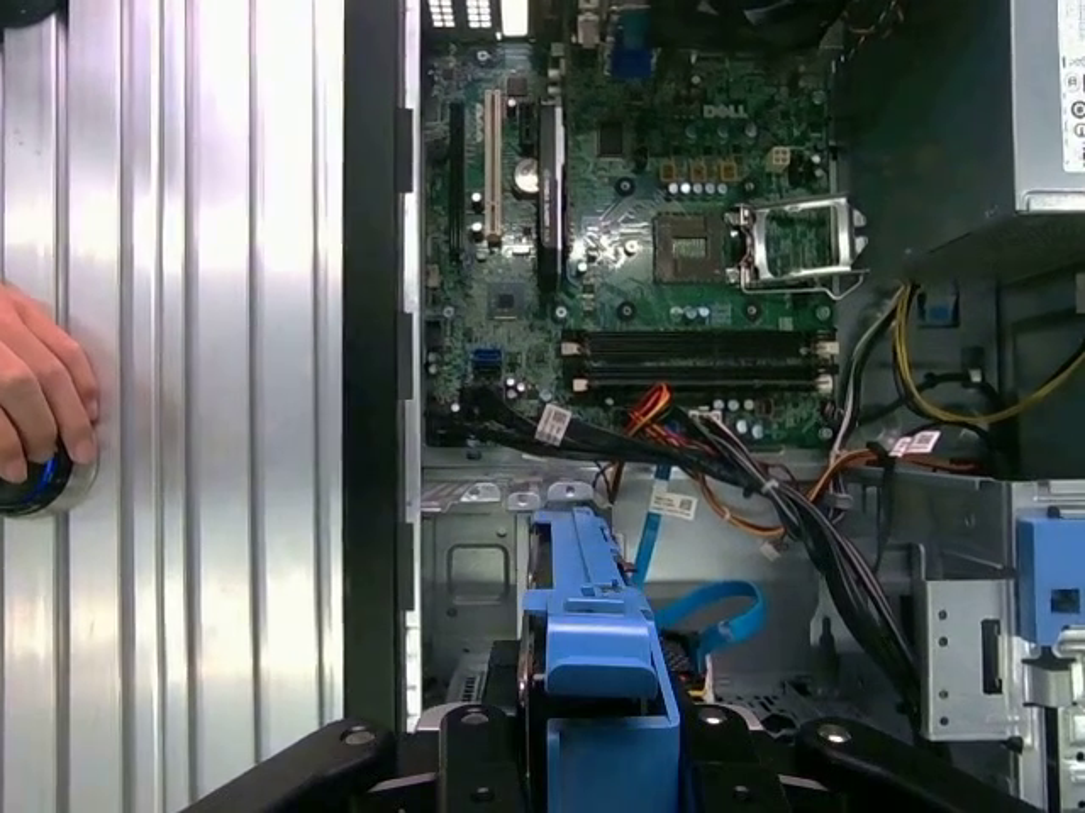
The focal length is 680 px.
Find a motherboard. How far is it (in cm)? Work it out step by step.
Location: (589, 168)
Edges: (630, 46), (630, 405)
Size in pixels = 405 - 46 = 359 px
True size ≈ 20.9 cm
Distance from the camera = focal length * true size / size in pixels = 680 * 20.9 / 359 = 39.6 cm
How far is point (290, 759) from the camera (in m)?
0.100
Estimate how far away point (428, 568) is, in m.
0.408
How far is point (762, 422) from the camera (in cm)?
40.0
